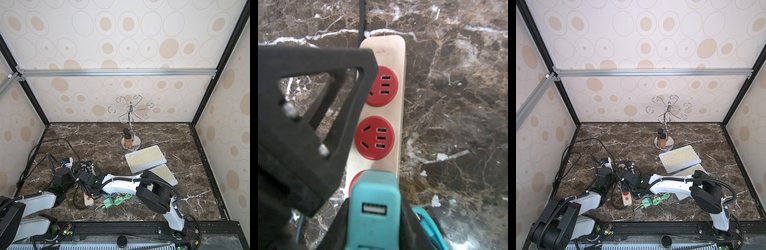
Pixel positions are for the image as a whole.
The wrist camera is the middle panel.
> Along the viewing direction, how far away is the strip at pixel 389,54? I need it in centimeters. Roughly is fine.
Roughly 13 centimeters.
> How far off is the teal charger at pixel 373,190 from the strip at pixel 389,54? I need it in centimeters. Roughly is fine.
Roughly 11 centimeters.
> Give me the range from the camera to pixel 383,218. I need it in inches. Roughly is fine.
Roughly 3 inches.
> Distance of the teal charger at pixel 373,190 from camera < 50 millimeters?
No.
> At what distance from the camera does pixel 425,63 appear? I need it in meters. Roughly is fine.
Roughly 0.15 meters.
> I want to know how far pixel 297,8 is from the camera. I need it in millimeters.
Roughly 206 millimeters.
